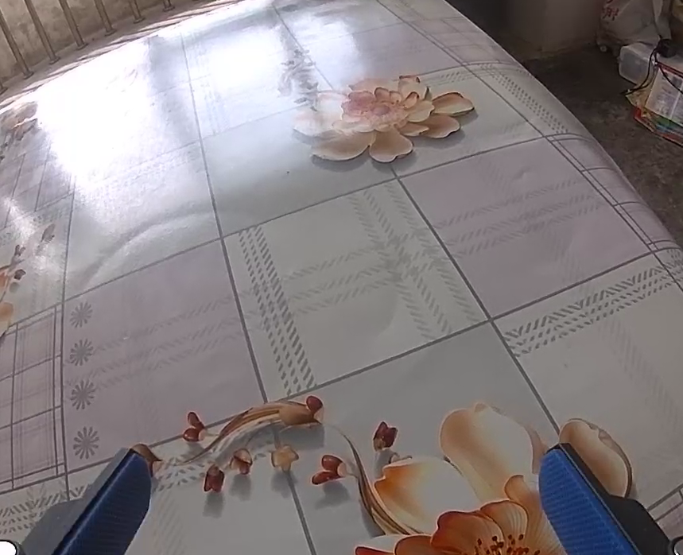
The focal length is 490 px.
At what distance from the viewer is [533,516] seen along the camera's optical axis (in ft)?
0.478

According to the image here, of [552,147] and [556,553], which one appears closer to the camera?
[556,553]

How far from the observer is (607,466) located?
15.2 cm

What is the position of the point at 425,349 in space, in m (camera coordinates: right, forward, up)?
(0.034, 0.196, -0.029)

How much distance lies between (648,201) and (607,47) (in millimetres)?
707

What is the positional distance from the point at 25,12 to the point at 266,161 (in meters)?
2.277

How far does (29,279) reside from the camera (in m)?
0.256

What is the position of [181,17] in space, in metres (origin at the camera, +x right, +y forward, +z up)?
(-0.694, 1.845, 1.147)

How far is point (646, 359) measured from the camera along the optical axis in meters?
0.177

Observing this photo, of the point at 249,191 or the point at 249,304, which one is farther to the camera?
the point at 249,191

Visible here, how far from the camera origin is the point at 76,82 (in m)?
0.418

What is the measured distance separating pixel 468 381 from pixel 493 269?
0.192 feet

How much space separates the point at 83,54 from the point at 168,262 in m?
2.164

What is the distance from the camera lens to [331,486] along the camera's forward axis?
165 mm

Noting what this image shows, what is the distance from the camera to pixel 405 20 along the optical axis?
1.316 ft

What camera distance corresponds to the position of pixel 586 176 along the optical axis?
0.249m

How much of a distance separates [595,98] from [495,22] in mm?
392

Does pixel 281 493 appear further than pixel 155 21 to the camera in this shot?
No

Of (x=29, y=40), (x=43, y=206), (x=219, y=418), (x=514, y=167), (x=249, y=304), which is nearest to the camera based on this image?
(x=219, y=418)

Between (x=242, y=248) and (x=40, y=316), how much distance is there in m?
0.123

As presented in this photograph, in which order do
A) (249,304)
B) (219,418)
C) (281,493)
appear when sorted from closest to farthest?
1. (281,493)
2. (219,418)
3. (249,304)

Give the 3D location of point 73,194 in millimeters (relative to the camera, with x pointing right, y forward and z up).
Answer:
(-185, 300, 61)

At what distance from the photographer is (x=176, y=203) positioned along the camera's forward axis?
0.898 ft
